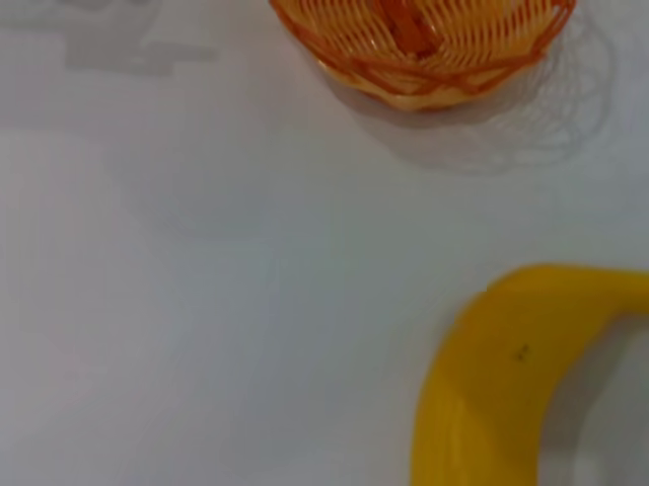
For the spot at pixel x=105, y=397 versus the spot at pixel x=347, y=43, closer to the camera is the spot at pixel x=105, y=397.
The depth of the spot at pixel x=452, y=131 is two hundred fifty-five millimetres.
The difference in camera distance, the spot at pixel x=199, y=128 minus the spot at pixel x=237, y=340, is forty-seven millimetres.
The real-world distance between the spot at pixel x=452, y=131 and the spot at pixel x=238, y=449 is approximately one hundred fifty millimetres.
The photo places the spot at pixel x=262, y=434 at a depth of two hundred nine millimetres.
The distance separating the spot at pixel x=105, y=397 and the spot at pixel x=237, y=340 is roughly fifty millimetres.
